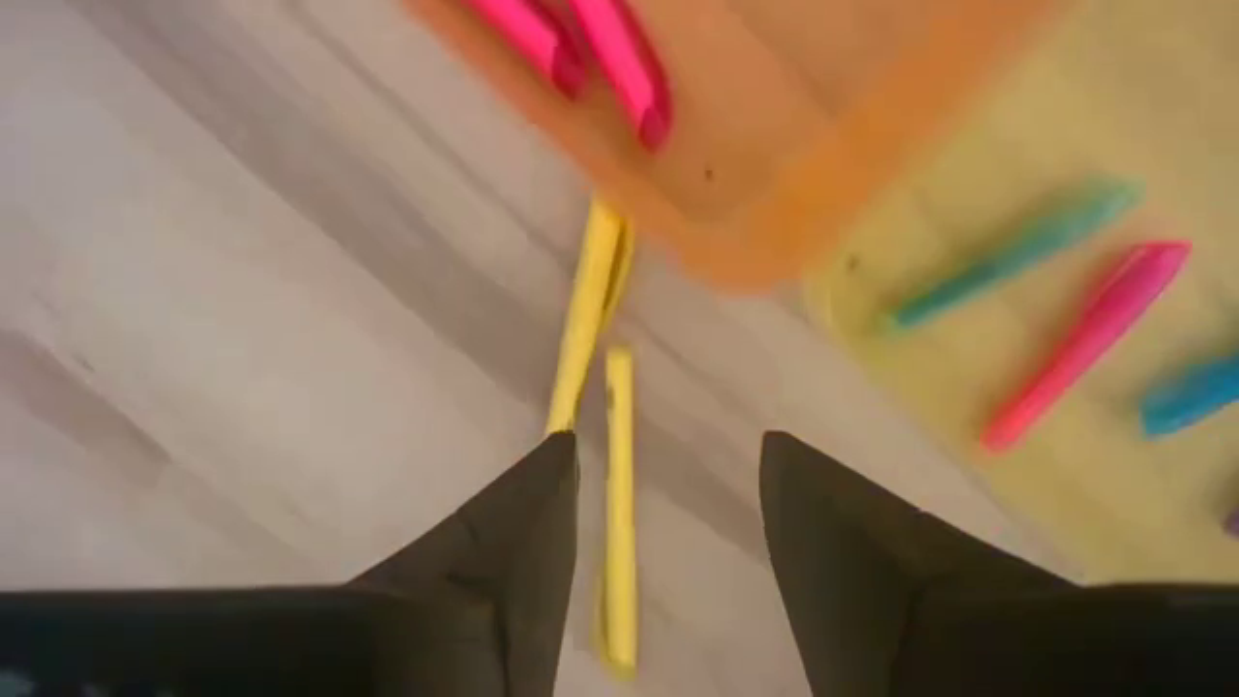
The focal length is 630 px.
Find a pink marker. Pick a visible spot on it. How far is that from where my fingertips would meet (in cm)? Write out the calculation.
Where the fingertips would meet: at (673, 459), depth ≈ 10.9 cm
Pink marker: at (1143, 277), depth ≈ 20.4 cm
Ahead = object depth − fingertip depth = 20.4 − 10.9 = 9.5 cm
Right of the fingertips ≈ 16.5 cm
Down from the fingertips ≈ -4.3 cm
Distance = √(ahead² + right² + down²) = √(9.5² + 16.5² + (-4.3)²) = 19.5 cm
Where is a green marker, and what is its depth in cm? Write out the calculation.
Pixel: (1108, 200)
Opposite edges: (891, 326), (1132, 186)
Size in the image = √((1132 − 891)² + (326 − 186)²) = 279 px
True size ≈ 8.9 cm
Depth = focal length × true size ÷ size in the image = 630 × 8.9 ÷ 279 = 20.1 cm
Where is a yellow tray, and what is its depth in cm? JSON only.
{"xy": [1116, 105], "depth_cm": 20.0}
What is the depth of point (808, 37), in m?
0.198
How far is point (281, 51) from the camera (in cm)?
20.6
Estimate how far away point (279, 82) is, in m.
0.209
